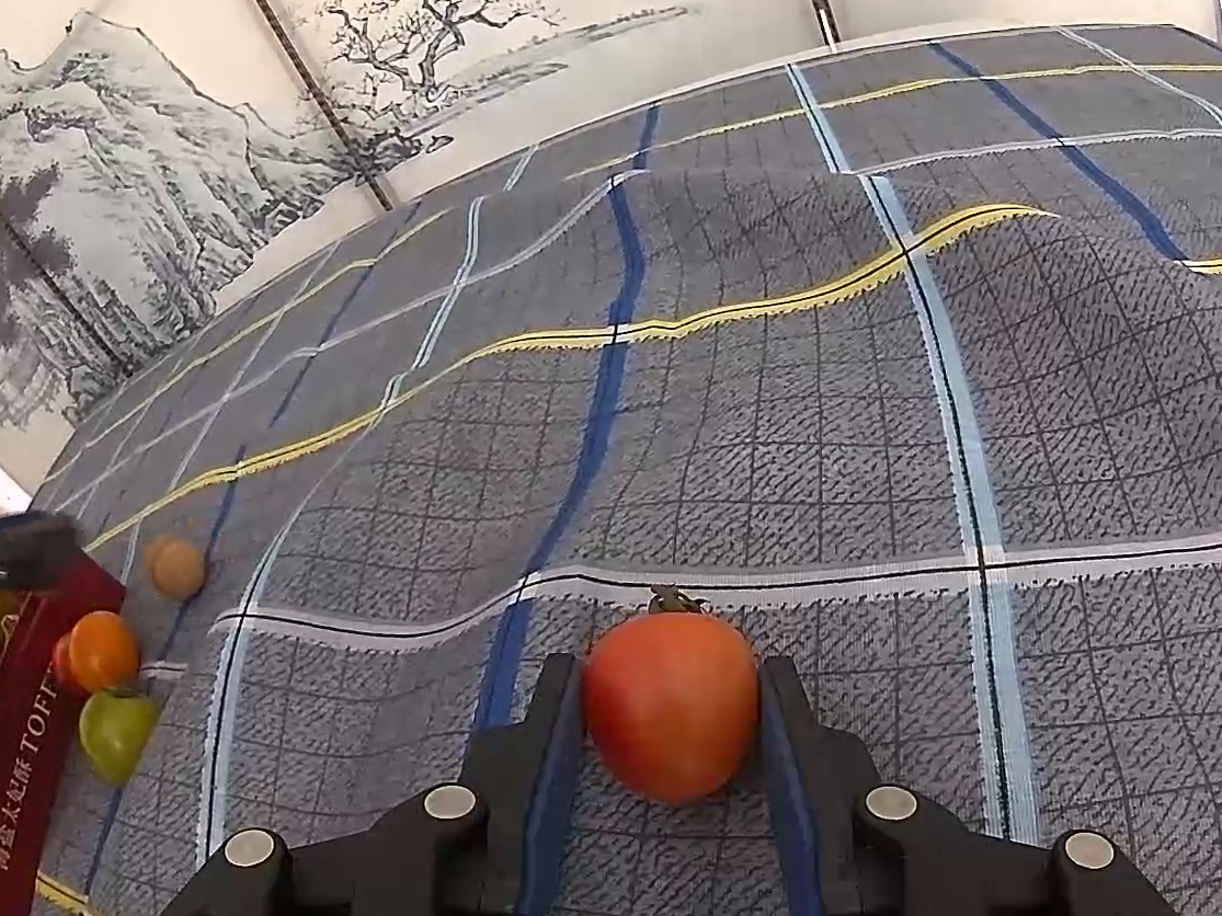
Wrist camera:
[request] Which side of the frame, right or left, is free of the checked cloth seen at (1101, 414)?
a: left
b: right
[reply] a
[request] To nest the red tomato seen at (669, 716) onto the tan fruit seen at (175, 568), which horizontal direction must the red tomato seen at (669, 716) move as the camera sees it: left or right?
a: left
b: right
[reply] a
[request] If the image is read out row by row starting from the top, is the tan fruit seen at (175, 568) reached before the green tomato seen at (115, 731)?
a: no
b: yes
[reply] b
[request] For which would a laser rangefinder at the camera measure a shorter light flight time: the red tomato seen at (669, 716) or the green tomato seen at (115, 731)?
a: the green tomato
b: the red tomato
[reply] b
